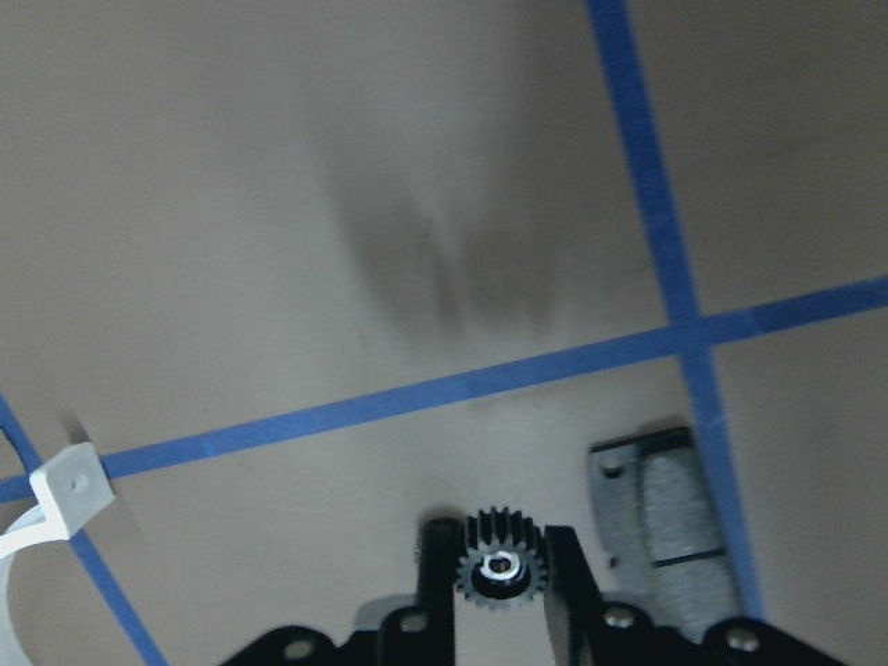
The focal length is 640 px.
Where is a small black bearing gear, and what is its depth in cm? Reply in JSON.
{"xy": [501, 572], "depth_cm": 14.1}
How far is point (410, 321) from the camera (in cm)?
20.7
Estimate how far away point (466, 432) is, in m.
0.22
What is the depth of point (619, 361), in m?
0.21
